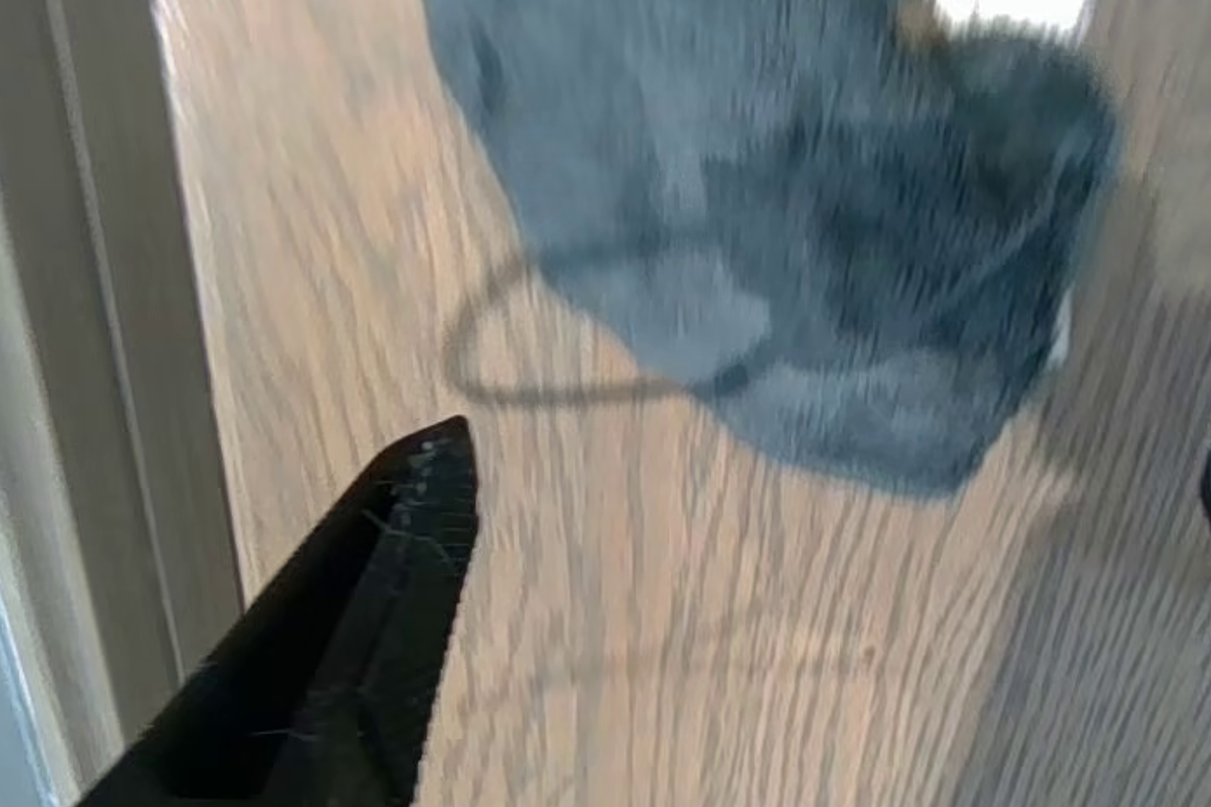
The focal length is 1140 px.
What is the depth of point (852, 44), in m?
0.197
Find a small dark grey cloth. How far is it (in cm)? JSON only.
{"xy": [828, 185], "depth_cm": 21.1}
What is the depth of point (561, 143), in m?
0.218
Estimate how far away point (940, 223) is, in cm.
21.7
